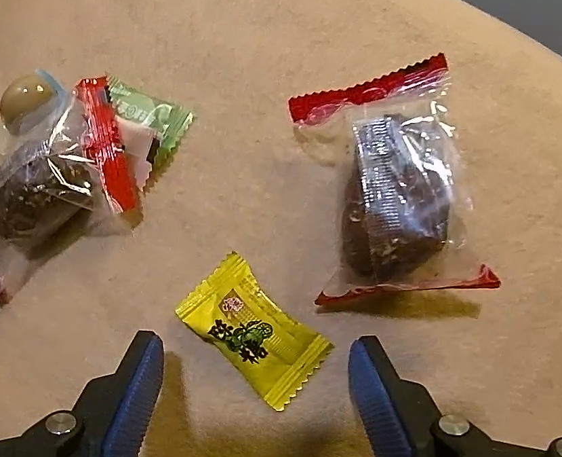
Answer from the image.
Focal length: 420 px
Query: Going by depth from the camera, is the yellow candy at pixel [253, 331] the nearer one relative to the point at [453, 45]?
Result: yes
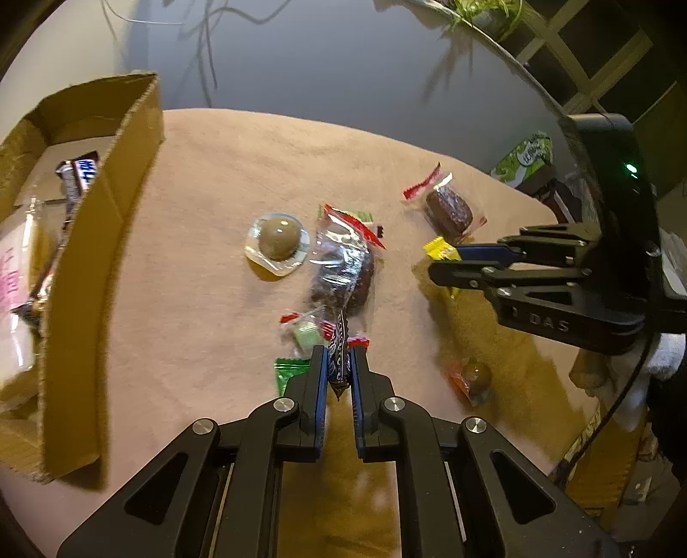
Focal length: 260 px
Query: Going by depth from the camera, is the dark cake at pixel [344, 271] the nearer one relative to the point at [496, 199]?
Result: yes
